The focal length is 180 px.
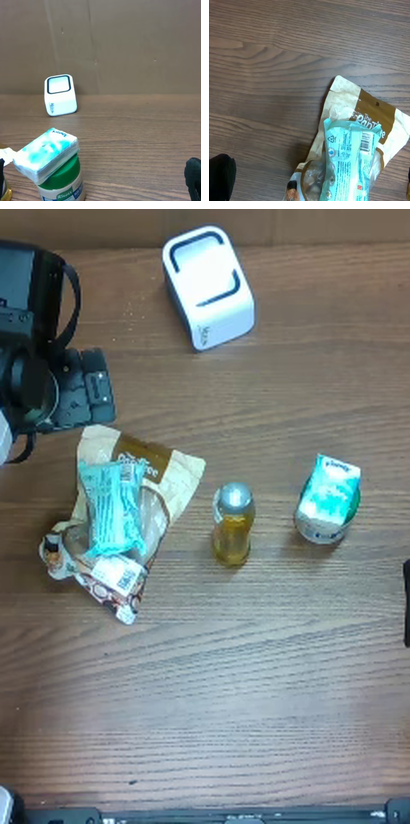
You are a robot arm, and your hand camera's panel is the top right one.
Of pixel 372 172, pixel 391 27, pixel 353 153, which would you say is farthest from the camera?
pixel 391 27

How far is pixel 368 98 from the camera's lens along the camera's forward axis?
0.273 meters

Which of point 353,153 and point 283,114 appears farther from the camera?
point 283,114

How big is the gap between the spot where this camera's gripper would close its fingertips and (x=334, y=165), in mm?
151

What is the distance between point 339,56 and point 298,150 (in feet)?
0.554

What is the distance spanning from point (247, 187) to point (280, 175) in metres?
0.058

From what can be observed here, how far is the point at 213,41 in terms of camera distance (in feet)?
0.999

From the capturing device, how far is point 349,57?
0.293 meters

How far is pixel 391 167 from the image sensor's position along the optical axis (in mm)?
290

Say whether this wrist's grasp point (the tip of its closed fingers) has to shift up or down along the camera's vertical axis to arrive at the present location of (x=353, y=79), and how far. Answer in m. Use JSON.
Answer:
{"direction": "up", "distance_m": 0.068}

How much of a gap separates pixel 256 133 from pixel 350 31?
22.7 cm

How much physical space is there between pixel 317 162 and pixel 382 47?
215 mm

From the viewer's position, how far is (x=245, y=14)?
0.989ft

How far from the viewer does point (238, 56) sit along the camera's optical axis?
0.303 metres

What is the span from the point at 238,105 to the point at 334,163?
180 mm

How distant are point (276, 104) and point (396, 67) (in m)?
0.205

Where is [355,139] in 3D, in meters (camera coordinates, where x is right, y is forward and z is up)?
(0.061, 0.239, -0.052)

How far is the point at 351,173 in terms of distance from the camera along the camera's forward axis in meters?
0.230

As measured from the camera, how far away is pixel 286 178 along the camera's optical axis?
0.300m

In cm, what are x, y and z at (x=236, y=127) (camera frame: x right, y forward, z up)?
(-12.0, 30.4, -4.4)

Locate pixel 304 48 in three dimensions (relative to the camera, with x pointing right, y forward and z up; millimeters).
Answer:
(-8, 297, 85)

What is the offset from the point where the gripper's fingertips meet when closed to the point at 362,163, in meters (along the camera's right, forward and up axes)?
(0.066, 0.138, -0.049)

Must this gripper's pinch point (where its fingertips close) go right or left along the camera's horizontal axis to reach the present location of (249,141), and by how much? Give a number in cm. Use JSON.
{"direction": "left", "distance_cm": 10.2}

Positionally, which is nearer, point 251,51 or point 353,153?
point 353,153

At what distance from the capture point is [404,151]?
11.38 inches

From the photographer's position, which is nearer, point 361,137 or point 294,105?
point 361,137

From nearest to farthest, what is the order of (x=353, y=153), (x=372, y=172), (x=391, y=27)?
(x=353, y=153) → (x=372, y=172) → (x=391, y=27)
